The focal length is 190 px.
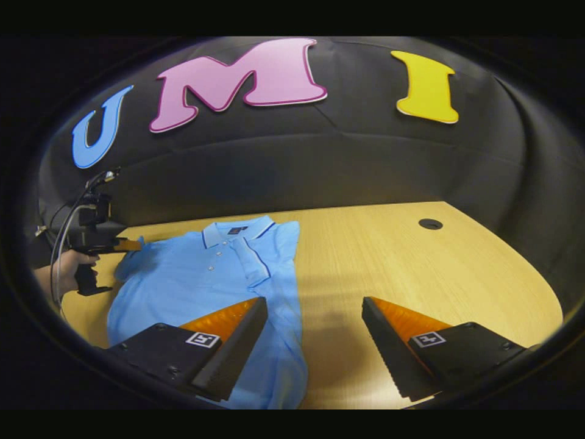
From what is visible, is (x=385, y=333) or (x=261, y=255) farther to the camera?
(x=261, y=255)

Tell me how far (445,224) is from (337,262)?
29.4 centimetres

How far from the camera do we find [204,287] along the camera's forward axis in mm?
251

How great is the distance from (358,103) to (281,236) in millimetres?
357

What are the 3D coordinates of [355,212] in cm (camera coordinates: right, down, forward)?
(15.1, -2.1, 42.9)

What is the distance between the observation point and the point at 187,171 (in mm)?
403

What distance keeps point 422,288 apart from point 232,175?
460 mm

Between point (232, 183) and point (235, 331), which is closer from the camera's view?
point (235, 331)

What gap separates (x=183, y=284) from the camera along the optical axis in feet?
0.849

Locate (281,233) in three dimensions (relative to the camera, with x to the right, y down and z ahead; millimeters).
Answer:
(-21, 30, 366)

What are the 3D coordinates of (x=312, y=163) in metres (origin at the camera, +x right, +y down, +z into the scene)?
(0.042, -0.145, 0.402)

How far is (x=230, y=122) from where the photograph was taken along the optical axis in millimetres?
325

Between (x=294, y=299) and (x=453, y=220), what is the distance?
42.8cm

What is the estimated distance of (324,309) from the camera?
19.1 cm

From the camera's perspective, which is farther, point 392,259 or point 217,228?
point 217,228

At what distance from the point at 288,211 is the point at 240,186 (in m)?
0.145

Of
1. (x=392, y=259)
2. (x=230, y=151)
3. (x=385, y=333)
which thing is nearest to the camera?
(x=385, y=333)

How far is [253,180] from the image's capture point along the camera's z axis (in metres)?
0.436

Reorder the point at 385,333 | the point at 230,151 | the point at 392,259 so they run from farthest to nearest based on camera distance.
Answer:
the point at 230,151
the point at 392,259
the point at 385,333

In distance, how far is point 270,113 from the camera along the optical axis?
12.38 inches

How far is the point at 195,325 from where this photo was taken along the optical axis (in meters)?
0.083

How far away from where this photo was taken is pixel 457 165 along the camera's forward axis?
0.341 m

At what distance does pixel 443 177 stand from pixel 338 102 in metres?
0.382
